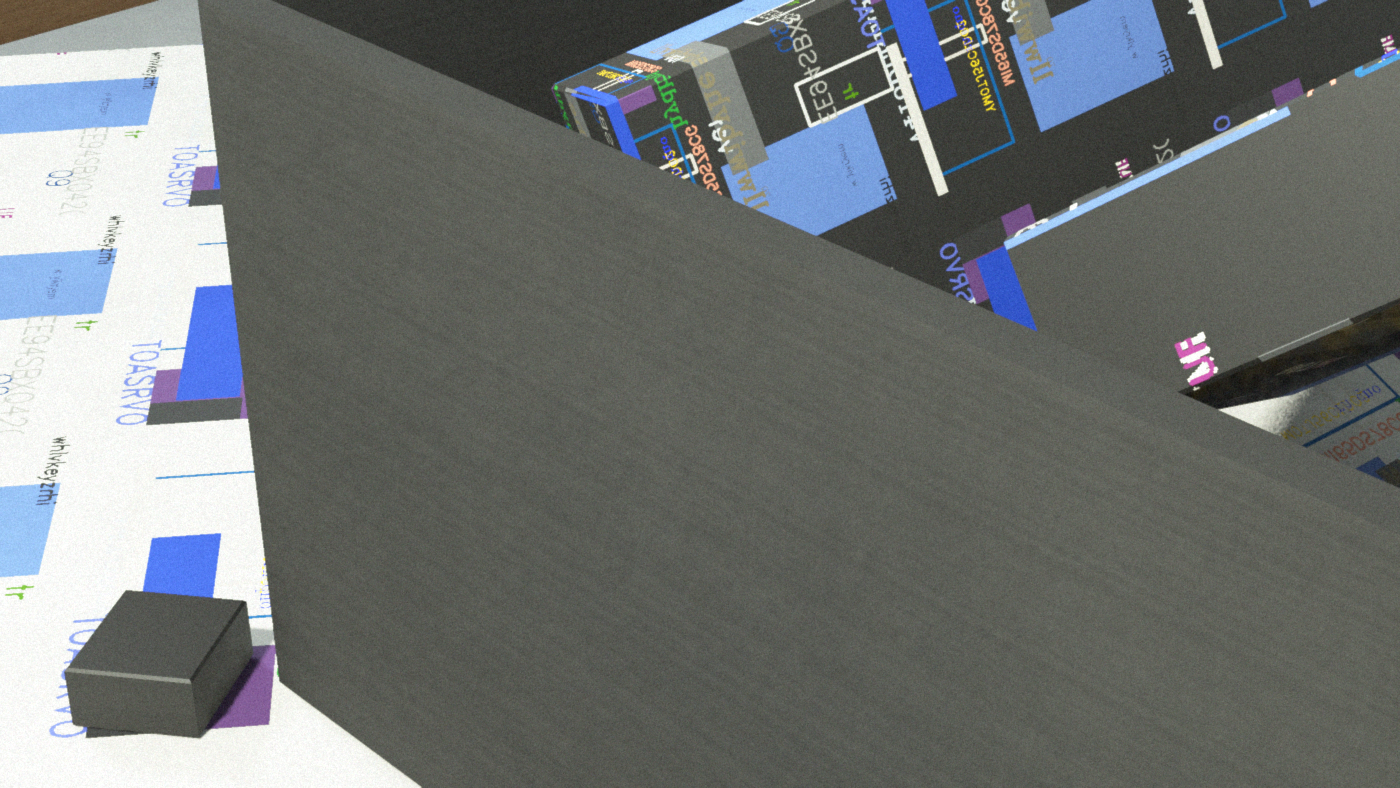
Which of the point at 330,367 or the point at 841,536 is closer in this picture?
the point at 841,536

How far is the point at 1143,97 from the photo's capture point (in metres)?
0.538

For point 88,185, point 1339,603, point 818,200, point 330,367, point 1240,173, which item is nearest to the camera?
point 1339,603

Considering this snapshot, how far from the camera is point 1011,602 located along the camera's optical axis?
0.434 meters

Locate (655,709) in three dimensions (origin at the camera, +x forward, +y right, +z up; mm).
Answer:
(526, -9, -60)

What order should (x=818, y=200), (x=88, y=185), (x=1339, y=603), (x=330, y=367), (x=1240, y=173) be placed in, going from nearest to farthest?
(x=1339, y=603) < (x=1240, y=173) < (x=818, y=200) < (x=330, y=367) < (x=88, y=185)

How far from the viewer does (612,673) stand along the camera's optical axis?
53.4cm

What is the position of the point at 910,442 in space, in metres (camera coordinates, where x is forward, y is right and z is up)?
(0.440, 0.034, -0.008)

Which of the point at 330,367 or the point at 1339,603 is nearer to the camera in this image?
the point at 1339,603

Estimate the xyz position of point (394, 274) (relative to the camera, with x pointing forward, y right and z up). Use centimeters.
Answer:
(54.9, -6.1, 2.4)

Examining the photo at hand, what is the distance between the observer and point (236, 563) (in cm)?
70.7

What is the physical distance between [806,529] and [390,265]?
0.123m

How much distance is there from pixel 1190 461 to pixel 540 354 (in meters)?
0.160

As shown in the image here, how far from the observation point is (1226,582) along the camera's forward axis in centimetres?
39.5

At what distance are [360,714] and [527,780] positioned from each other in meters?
0.066

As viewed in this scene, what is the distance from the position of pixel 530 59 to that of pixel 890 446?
0.212 m

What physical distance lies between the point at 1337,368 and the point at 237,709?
27.6 centimetres

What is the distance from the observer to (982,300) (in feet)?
1.757

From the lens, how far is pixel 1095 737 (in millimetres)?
429

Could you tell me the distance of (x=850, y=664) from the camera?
18.60 inches

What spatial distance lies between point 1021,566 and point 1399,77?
0.316 ft

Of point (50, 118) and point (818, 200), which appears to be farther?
point (50, 118)

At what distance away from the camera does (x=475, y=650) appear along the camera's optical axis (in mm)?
574
